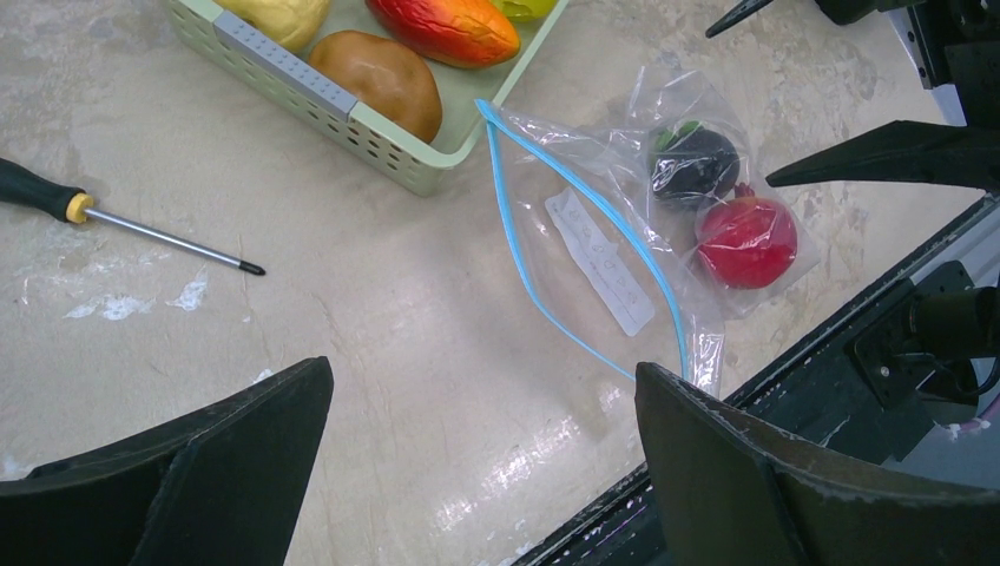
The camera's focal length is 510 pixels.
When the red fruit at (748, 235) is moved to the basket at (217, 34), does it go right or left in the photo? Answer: Left
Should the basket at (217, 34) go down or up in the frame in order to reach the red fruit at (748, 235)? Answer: Down
